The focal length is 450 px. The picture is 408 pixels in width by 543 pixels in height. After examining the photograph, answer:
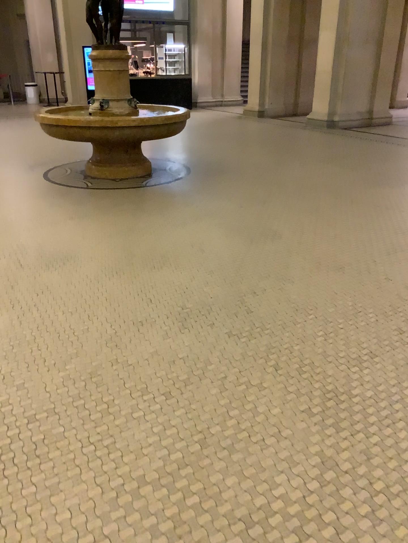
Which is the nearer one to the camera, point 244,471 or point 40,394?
point 244,471

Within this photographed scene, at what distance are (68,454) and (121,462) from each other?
0.69 feet

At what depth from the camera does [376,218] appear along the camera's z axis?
423 centimetres

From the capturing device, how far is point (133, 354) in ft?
7.47

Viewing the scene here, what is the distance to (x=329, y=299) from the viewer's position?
2.81 m

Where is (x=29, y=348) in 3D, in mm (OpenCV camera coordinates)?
(-894, 425, 2330)

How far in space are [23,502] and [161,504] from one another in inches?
18.3

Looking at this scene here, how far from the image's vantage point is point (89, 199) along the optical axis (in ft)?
15.9

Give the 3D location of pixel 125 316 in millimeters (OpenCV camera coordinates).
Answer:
(-451, 293, 2619)

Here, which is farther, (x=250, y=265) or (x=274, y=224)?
(x=274, y=224)

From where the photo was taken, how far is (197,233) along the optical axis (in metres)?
3.90

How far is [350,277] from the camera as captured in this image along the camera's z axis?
3.08 metres

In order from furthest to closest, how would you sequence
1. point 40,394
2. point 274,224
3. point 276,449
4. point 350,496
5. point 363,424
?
point 274,224 > point 40,394 > point 363,424 > point 276,449 > point 350,496

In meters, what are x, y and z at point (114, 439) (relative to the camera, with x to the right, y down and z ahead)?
(-0.34, 0.68, 1.76)

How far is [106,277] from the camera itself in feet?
10.1

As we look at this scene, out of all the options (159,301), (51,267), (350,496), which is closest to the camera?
(350,496)

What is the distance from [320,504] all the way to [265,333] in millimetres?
1051

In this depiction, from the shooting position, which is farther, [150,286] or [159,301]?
[150,286]

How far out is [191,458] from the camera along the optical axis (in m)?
1.68

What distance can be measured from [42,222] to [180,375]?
263 centimetres

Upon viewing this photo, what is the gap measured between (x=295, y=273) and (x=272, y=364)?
109cm

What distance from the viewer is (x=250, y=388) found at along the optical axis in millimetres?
2041

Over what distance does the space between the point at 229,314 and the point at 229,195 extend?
2.57 metres
